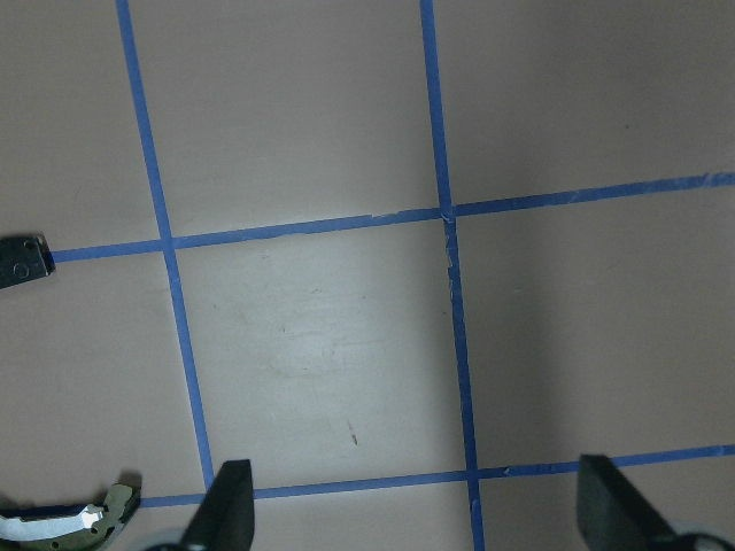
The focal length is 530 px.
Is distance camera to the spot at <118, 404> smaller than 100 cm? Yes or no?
yes

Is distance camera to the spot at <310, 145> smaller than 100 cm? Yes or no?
yes

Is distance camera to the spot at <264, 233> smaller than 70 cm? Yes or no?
yes

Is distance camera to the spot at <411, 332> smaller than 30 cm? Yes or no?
no

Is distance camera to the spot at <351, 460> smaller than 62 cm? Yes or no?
yes

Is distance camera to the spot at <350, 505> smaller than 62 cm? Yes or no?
yes

